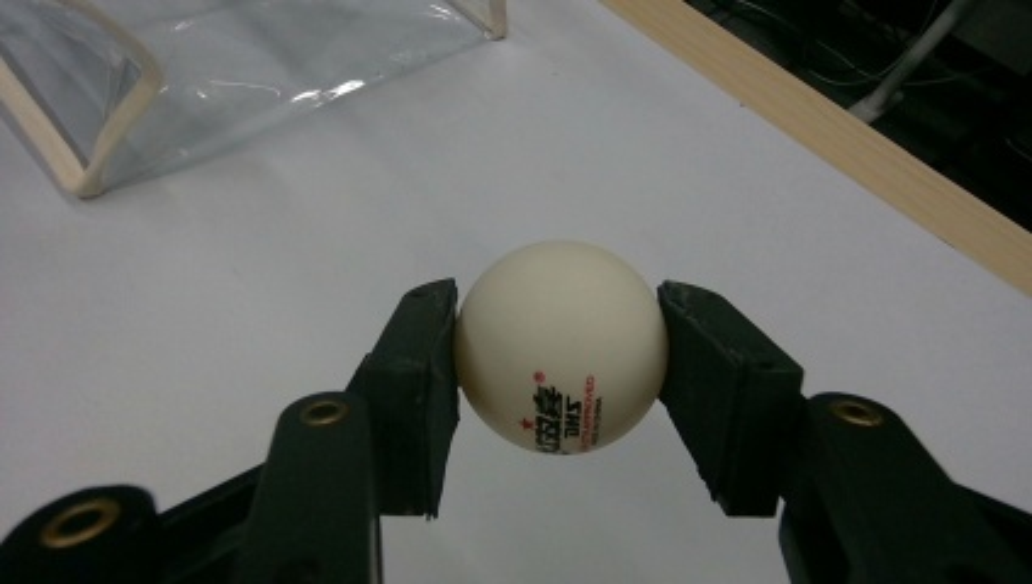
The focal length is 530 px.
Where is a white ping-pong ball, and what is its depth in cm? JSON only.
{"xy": [561, 329], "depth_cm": 8.0}
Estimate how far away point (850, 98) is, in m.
1.411
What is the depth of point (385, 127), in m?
0.278
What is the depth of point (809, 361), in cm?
23.6
